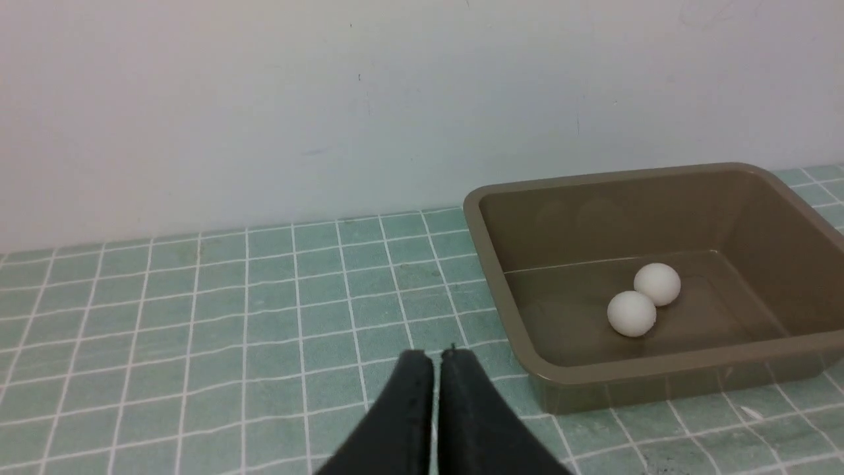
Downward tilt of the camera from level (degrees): 40 deg
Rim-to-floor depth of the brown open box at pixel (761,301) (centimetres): 9.0cm
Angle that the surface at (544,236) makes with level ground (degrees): 83 deg
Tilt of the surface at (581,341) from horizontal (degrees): 1 deg
